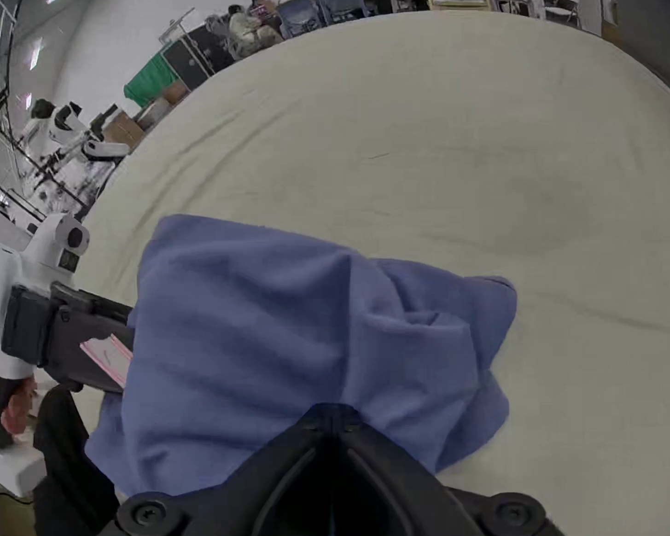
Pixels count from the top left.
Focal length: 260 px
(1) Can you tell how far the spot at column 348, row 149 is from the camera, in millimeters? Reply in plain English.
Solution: Along the camera's viewing axis, the spot at column 348, row 149 is 231 mm out.
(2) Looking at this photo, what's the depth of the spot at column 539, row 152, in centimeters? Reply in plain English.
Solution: Looking through the camera, the spot at column 539, row 152 is about 16.1 cm away.
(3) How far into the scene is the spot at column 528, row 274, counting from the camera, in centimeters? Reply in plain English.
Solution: From the lens, the spot at column 528, row 274 is about 12.1 cm away.
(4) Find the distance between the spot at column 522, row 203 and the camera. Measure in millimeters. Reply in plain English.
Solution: From where the picture was taken, the spot at column 522, row 203 is about 145 mm away.
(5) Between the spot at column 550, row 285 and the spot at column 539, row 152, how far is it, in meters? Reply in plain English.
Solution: The spot at column 539, row 152 and the spot at column 550, row 285 sit about 0.125 m from each other.
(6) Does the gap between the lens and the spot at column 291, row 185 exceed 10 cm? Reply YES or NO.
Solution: YES
